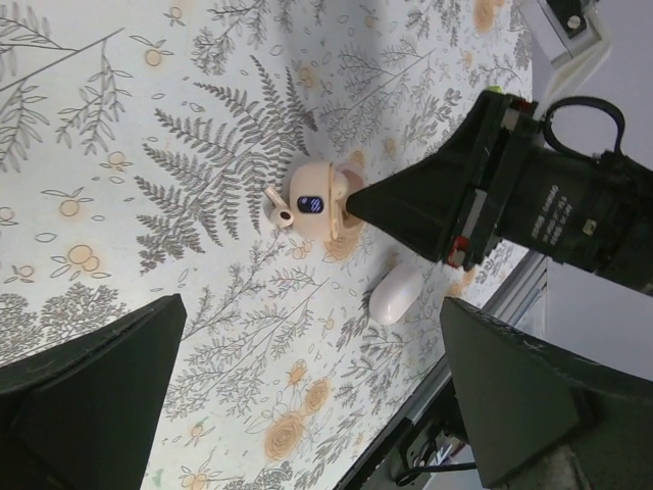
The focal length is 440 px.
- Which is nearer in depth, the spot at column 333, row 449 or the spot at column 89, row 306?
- When the spot at column 333, row 449 and the spot at column 89, row 306 are compared by distance to the camera, the closer is the spot at column 89, row 306.
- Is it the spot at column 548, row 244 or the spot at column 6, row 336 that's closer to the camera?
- Comparing how far the spot at column 548, row 244 and the spot at column 6, row 336 are from the camera, the nearer is the spot at column 6, row 336.
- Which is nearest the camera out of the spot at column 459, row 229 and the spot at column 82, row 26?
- Checking the spot at column 459, row 229 against the spot at column 82, row 26, the one with less depth is the spot at column 82, row 26.
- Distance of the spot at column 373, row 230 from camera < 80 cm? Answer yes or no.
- yes
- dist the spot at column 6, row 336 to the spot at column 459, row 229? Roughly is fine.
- The estimated distance from the spot at column 459, row 229 to the spot at column 6, row 336 is 24 cm.
